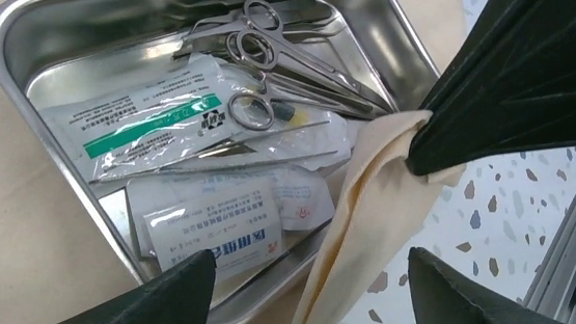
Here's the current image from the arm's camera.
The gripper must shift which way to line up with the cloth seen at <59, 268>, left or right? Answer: Left
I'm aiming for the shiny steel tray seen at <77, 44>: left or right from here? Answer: Left
